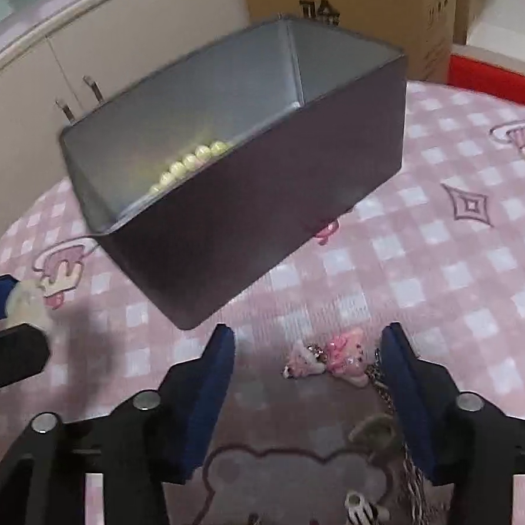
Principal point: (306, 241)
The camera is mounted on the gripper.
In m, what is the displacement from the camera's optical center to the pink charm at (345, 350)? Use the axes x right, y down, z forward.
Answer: 0.013, 0.042, 0.135
